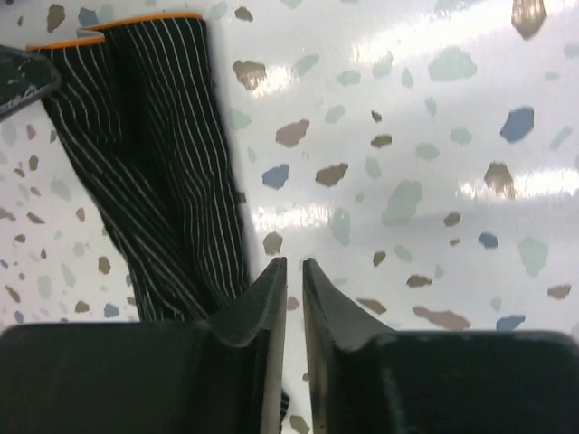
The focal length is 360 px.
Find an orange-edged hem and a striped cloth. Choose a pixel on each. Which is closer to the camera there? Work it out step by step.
Orange-edged hem: pixel (164, 15), depth: about 18.5 cm
Striped cloth: pixel (133, 112), depth: about 21.1 cm
Comparison: 18.5 < 21.1
Closer: orange-edged hem
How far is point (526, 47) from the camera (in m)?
0.148
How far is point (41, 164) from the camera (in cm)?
25.8
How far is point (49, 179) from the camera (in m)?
0.260
